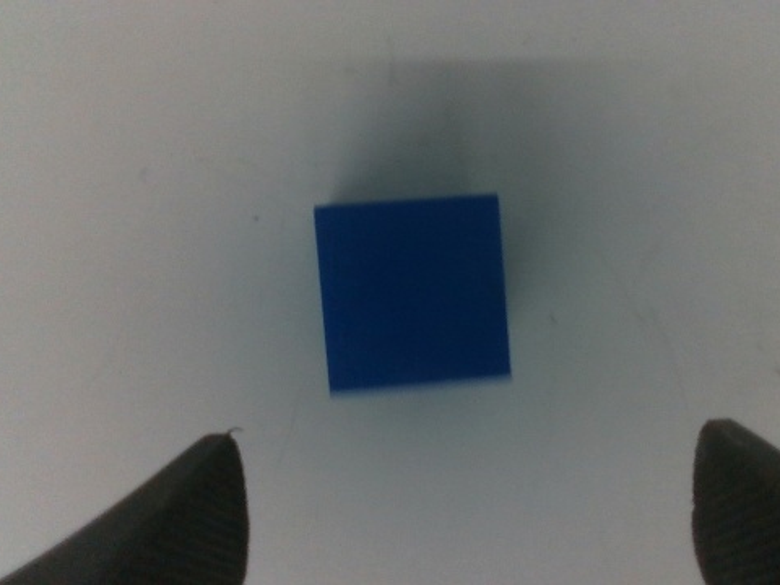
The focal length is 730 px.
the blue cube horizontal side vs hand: left
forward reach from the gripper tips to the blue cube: 3.3 in
